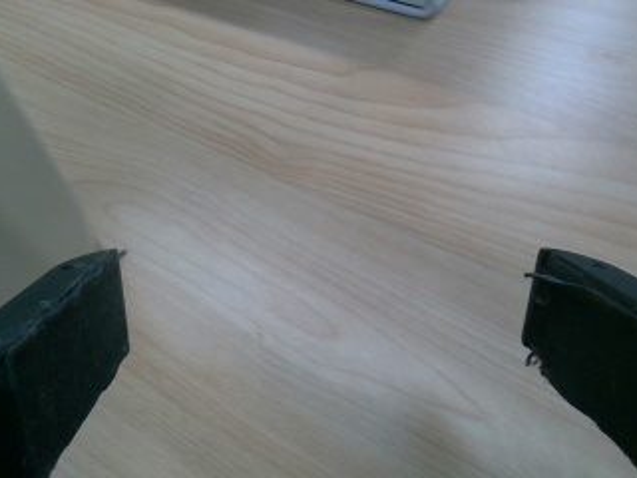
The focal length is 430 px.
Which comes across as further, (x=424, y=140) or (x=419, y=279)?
(x=424, y=140)

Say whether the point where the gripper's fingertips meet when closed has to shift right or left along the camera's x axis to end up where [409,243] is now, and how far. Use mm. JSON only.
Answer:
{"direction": "right", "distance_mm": 33}

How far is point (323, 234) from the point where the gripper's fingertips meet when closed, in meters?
0.053

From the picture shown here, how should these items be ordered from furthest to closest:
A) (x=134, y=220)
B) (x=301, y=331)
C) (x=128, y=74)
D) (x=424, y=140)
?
(x=128, y=74)
(x=424, y=140)
(x=134, y=220)
(x=301, y=331)

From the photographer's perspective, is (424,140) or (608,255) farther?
(424,140)

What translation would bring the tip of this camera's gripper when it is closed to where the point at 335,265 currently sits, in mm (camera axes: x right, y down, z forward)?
(5, 3, 45)

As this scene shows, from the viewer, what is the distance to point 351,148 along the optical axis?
0.190m

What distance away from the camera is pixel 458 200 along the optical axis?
6.88 inches

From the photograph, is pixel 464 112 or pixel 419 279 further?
pixel 464 112

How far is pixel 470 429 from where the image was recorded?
128 millimetres

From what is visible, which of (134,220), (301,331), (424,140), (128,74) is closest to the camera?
(301,331)

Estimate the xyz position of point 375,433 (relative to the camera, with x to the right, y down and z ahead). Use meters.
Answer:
(0.016, 0.057, 0.127)

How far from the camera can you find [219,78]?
0.714 ft

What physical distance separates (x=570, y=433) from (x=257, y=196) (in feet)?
0.427

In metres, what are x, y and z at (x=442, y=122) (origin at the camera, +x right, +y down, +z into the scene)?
(0.056, -0.052, 0.199)

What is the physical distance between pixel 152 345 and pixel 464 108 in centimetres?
16.8

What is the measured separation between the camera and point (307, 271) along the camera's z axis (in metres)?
0.157

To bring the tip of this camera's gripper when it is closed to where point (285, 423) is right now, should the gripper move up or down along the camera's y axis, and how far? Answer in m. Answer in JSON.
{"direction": "down", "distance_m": 0.048}

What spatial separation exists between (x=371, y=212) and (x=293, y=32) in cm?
12.9

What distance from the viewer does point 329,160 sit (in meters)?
0.186

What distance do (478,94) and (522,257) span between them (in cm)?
9.0

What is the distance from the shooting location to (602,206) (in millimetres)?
173

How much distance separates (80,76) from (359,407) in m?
0.215

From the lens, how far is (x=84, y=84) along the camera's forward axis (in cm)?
21.7

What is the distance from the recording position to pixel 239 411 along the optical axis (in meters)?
0.130

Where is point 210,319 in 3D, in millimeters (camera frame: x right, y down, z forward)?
(-37, 28, 146)

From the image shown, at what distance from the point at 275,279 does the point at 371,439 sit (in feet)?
0.197
